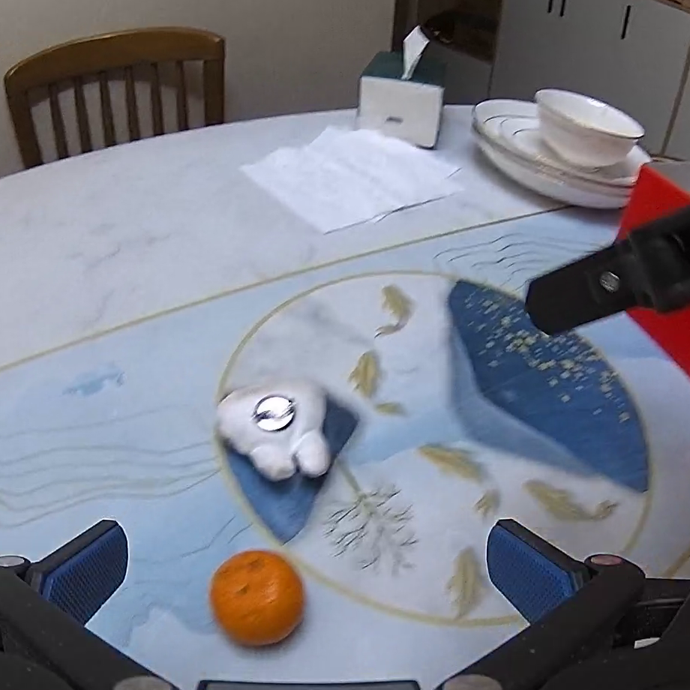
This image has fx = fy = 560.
Order the tabletop at (x=13, y=310) and the orange at (x=255, y=597) by distance to the camera: which is closest? Format: JSON
Answer: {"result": "orange"}
dist the orange at (x=255, y=597) to the tabletop at (x=13, y=310) (millimetres)? Format: JSON
Answer: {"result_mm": 267}
Not the length, the width: how wide is the orange at (x=255, y=597) (millimetres)? Format: JSON
Answer: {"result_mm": 35}
